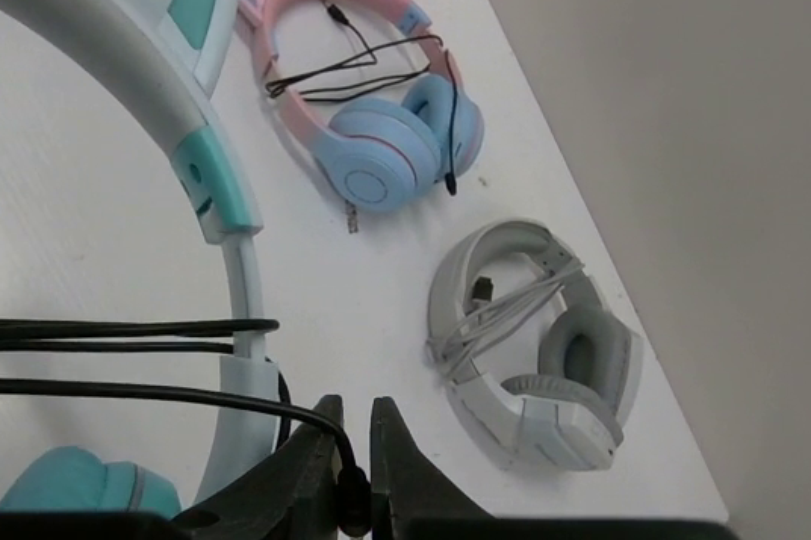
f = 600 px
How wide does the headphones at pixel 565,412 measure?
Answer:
From the image, the width of the headphones at pixel 565,412 is estimated at 21.5 cm.
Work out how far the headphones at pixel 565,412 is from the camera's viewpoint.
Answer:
The distance from the camera to the headphones at pixel 565,412 is 45.4 cm.
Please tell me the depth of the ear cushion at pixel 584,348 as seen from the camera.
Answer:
The z-distance from the camera to the ear cushion at pixel 584,348 is 53.6 cm.
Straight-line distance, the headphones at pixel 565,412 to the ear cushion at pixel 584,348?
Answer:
Going straight from the headphones at pixel 565,412 to the ear cushion at pixel 584,348 covers 10.3 cm.
